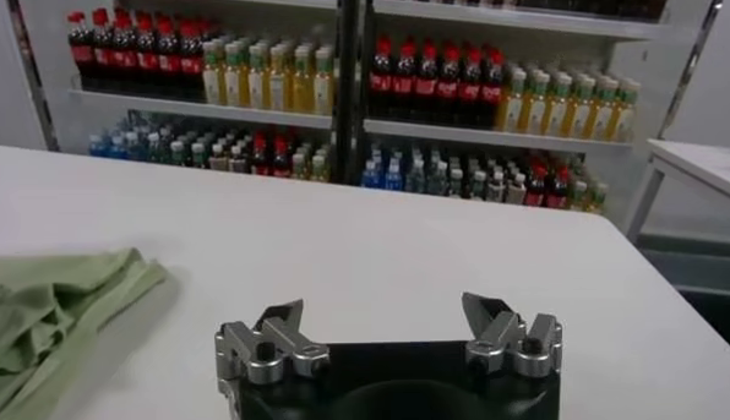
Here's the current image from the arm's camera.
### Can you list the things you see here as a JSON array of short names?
["white table", "green cloth", "gripper", "shelves", "dark bottles with red caps", "yellow bottles with pale caps", "blue bottles"]

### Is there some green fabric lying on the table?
Yes, on the left side.

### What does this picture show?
A robot gripper is held over a white table with a crumpled green cloth on it, in front of shelves stocked with rows of bottled drinks.

### Estimate how far from the lens the point near (x=53, y=301) is.
0.37 meters

### what is distance of the point at (x=441, y=194) to the camera
1.43 meters

